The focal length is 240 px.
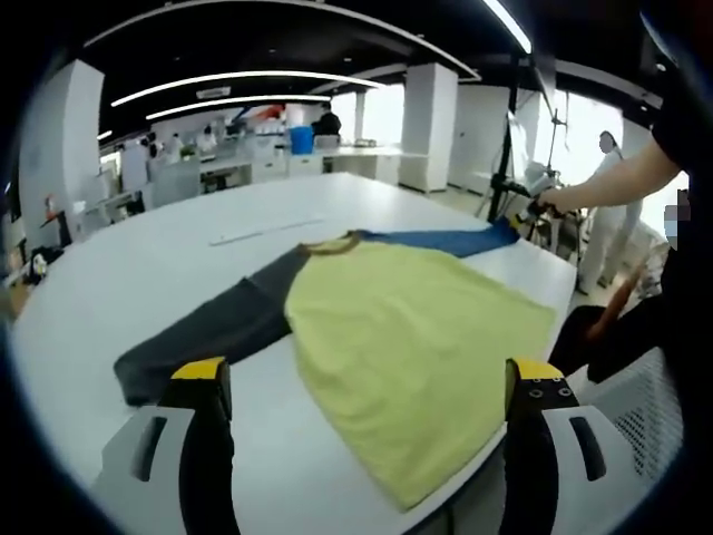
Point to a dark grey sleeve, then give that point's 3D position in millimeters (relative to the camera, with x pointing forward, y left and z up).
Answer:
(212, 330), at (243, 193, -86)

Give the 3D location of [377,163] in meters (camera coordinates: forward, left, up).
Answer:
(2.958, -0.147, 1.308)

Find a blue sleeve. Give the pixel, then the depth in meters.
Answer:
[446,240], 0.514 meters

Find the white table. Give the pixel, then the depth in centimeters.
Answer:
(167, 258), 38.6 centimeters

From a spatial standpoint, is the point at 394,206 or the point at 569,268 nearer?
the point at 569,268

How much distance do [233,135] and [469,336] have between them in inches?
257.50

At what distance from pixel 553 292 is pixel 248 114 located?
6.91 meters

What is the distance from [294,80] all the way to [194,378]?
7.04 m

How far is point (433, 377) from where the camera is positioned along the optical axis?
21.9cm

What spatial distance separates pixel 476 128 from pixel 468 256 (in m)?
5.05

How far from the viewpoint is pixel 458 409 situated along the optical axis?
18.4cm

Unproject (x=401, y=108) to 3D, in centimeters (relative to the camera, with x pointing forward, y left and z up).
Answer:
(464.1, -82.7, 355.8)

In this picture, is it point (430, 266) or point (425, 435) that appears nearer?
point (425, 435)

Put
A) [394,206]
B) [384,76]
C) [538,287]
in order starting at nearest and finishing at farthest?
[538,287], [394,206], [384,76]

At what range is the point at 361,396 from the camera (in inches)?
7.85

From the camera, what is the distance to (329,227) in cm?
55.0

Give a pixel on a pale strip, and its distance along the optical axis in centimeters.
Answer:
(267, 227), 53.5 centimeters

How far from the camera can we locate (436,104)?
142.36 inches

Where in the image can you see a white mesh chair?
(641, 418)

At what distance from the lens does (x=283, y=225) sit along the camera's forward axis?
0.55 meters

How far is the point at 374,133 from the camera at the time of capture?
17.627 feet

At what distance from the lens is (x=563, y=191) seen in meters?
0.35
